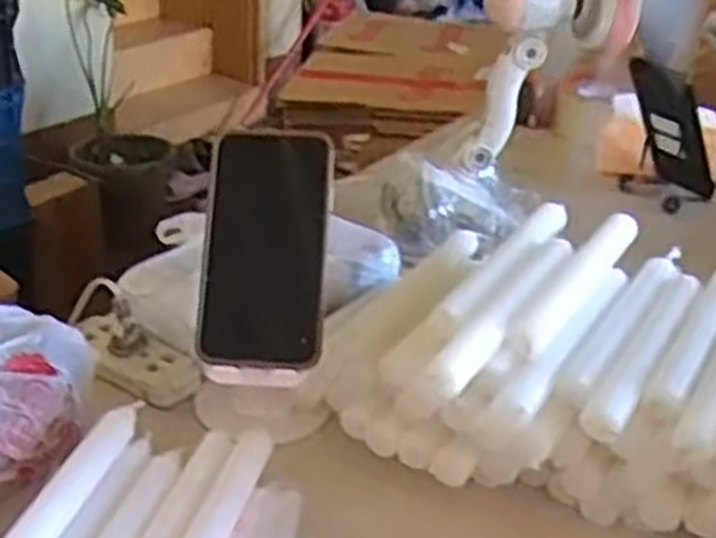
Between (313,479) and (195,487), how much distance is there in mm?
77

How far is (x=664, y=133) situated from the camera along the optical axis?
107.8cm

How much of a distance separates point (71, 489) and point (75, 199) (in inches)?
72.54

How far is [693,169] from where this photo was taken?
1076mm

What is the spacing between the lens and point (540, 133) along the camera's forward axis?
129.5 centimetres

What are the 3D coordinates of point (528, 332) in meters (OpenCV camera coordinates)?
(0.100, 0.037, 0.607)

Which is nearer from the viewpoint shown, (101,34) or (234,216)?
(234,216)

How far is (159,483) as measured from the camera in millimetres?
585

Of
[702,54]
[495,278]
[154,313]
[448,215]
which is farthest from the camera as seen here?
[702,54]

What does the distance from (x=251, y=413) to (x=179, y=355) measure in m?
0.074

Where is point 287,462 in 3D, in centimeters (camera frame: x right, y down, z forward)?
(-4.4, 12.0, 62.7)

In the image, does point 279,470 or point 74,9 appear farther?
point 74,9

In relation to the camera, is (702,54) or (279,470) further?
(702,54)

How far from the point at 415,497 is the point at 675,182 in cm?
60.1

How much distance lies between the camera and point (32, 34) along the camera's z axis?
8.347 feet

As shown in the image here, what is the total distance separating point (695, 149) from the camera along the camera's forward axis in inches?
41.43

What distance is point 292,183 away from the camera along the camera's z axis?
0.651 m

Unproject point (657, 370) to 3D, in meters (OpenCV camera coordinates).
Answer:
(0.171, 0.058, 0.594)

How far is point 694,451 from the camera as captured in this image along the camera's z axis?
548 mm

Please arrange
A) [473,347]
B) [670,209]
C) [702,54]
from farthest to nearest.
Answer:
[702,54]
[670,209]
[473,347]

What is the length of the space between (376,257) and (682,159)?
0.406 metres

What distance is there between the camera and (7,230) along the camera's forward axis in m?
1.989

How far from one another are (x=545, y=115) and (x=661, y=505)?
0.794 metres
